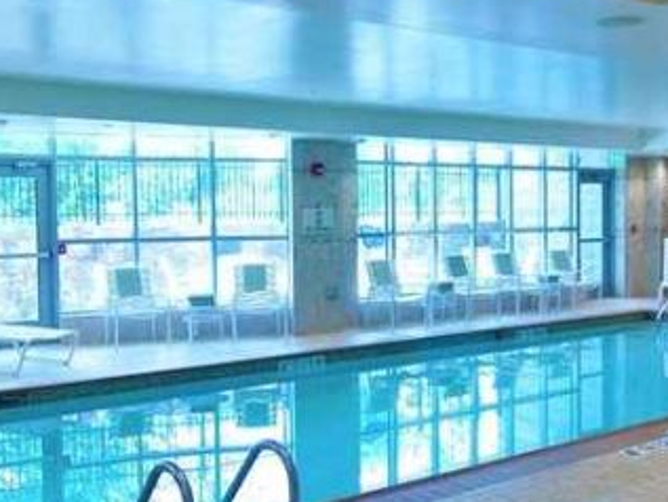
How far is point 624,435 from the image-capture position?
18.0 feet

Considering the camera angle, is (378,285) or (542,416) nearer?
(542,416)

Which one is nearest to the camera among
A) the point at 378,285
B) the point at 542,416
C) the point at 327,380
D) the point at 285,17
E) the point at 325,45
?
the point at 285,17

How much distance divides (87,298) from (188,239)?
1.40m

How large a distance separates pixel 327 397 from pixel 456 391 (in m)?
1.16

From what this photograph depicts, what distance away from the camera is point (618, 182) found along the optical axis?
15.3 meters

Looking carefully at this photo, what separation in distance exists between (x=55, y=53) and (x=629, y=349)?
7.21 m

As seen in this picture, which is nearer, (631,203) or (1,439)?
(1,439)

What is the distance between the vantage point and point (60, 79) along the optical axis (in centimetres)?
772

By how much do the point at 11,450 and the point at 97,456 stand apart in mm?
617

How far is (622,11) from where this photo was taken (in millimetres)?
4317

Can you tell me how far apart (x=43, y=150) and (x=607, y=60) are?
21.6ft

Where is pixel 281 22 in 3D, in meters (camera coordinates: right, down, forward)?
(-0.29, -1.27, 5.30)

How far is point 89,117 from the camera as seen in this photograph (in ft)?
26.5

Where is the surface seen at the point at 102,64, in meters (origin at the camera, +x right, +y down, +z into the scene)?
(-1.68, -1.35, 6.92)

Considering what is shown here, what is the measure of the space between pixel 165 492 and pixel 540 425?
292cm

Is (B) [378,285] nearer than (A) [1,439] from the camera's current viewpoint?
No

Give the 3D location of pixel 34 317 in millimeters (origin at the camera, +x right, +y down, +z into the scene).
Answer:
(-3293, 734, 10519)

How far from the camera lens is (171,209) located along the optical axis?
11.5 m

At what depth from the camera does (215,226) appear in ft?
38.4

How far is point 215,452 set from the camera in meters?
6.31

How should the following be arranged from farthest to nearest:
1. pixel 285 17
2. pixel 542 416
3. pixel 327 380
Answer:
pixel 327 380, pixel 542 416, pixel 285 17

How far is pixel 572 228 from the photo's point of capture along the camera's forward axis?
50.0 feet
